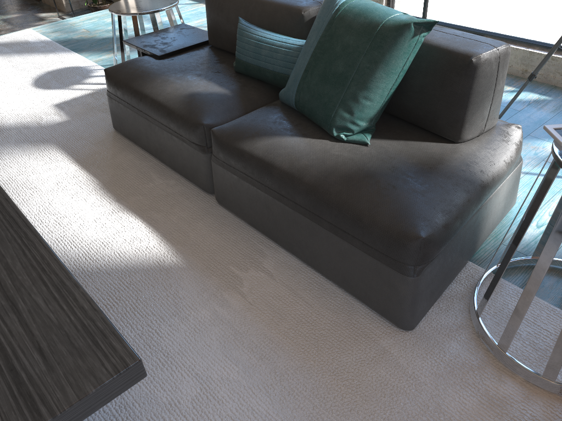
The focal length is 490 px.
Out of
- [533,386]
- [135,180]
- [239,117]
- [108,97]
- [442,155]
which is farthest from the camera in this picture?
[108,97]

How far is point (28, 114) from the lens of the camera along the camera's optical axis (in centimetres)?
302

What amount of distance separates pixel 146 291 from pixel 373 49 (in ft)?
3.75

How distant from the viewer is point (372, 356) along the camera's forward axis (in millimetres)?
1464

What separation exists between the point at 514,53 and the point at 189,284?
8.21ft

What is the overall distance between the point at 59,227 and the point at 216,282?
31.5 inches

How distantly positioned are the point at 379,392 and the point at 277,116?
108 centimetres

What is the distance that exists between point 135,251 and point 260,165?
2.00ft

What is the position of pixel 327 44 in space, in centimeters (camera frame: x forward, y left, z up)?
(174, -17, 60)

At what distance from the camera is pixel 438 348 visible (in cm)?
147

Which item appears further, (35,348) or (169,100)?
(169,100)

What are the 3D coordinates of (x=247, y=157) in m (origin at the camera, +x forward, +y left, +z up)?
(1.81, 0.13, 0.20)

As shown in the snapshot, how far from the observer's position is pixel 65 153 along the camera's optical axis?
102 inches

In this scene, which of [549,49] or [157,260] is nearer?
[157,260]

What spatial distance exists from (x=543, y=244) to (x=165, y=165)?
170 centimetres

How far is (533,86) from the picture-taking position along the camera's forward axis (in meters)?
2.91

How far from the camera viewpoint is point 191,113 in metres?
2.09

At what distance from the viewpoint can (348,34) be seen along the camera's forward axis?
169 centimetres

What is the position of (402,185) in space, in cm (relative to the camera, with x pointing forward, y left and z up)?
(151, -38, 8)

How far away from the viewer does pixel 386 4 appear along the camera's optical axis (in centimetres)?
359

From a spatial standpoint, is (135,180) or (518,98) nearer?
(135,180)

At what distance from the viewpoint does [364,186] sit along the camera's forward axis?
60.4 inches

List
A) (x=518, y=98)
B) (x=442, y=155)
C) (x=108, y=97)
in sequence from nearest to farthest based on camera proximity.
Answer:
(x=442, y=155), (x=108, y=97), (x=518, y=98)
